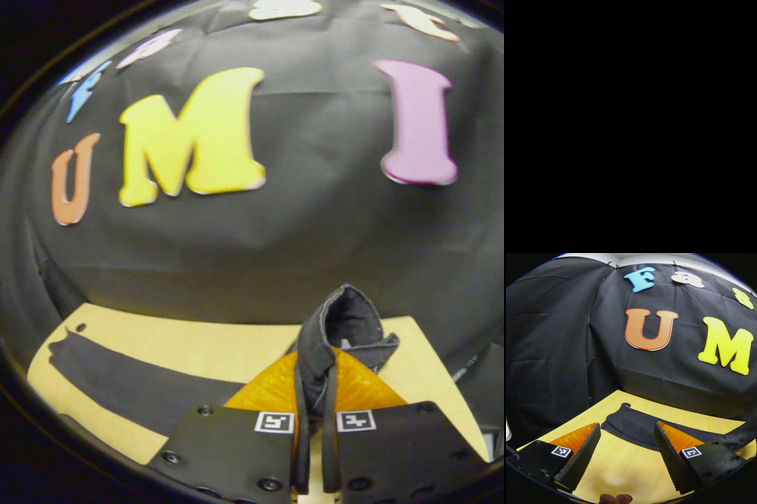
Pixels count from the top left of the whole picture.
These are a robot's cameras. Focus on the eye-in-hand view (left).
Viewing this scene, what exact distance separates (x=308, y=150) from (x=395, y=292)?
381 mm

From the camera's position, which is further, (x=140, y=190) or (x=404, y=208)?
(x=140, y=190)

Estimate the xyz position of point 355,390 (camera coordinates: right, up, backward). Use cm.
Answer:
(4.1, -7.1, -7.4)

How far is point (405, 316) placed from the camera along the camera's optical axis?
41.5cm

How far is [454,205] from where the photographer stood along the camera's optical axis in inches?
11.86

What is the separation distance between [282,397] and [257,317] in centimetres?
45.3

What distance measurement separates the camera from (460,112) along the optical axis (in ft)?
0.718

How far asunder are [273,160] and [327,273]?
0.273m

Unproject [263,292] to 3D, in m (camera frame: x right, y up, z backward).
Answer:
(0.025, -0.102, -0.487)

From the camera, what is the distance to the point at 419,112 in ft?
0.848

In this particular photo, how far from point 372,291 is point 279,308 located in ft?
0.696

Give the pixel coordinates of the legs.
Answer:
(143, 385)

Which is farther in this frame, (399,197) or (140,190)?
(140,190)

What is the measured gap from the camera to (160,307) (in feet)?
1.951

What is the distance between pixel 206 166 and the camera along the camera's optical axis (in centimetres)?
41.4

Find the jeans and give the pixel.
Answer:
(339,329)

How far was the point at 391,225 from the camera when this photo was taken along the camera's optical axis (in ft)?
1.176

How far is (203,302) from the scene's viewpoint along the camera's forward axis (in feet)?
1.780
